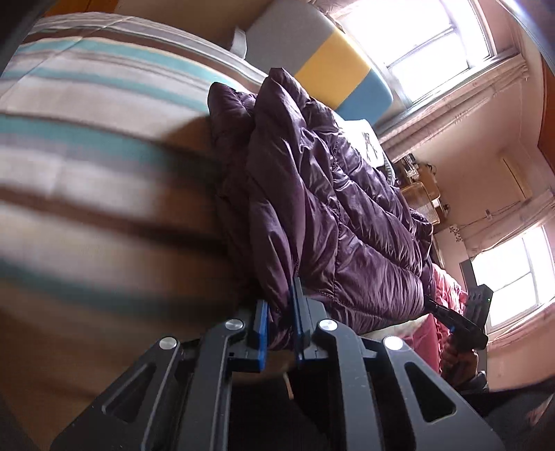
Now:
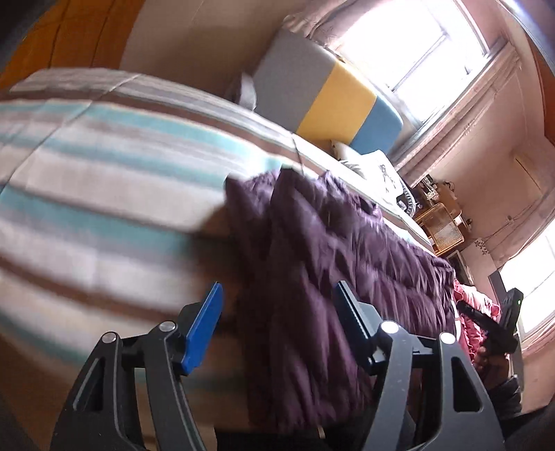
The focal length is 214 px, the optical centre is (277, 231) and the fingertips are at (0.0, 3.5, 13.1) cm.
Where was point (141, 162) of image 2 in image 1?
[122, 84]
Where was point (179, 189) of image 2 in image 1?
[157, 107]
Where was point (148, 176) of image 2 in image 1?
[127, 95]
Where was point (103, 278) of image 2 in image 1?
[65, 185]
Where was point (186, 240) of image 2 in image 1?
[160, 150]
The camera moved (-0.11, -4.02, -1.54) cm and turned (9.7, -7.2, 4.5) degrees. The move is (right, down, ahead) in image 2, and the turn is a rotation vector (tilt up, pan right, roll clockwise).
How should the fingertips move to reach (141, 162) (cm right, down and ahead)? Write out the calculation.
In image 1: (122, 84)
Lens distortion: too large to triangulate
Depth ~ 20.5 cm
Right of the camera ~ -15.9 cm
Down from the camera ~ -8.1 cm
Offset = (right, down, depth) - fingertips = (-15.9, -8.1, 20.5) - (0.0, 3.5, 13.1) = (-15.9, -11.6, 7.4) cm
Between the fingers? no
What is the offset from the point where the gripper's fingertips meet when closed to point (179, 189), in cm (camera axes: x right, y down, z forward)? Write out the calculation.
In image 1: (157, 107)
Lens distortion: too large to triangulate
Depth ~ 21.5 cm
Right of the camera ~ -10.8 cm
Down from the camera ~ -4.6 cm
Offset = (right, down, depth) - fingertips = (-10.8, -4.6, 21.5) - (0.0, 3.5, 13.1) = (-10.8, -8.1, 8.4) cm
Between the fingers? no
